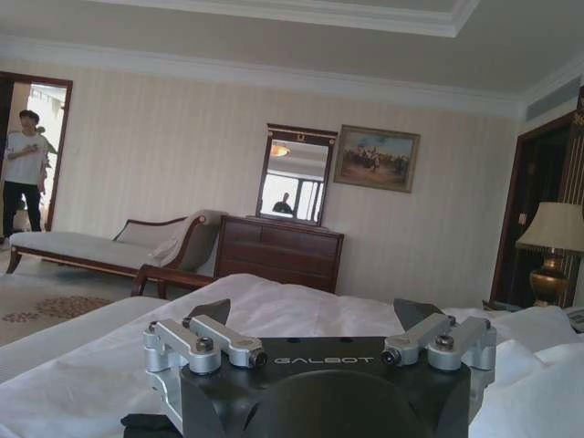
### the depth at pixel (532, 185) (feet)? Tell me briefly.
10.8 feet from the camera.

### Figure out whether pixel (498, 287) or pixel (378, 40) is nearer the camera. Answer in a sentence.
It's pixel (378, 40).

### Camera distance of pixel (55, 48) (feet)? Tell me briefly.
Around 12.9 feet.

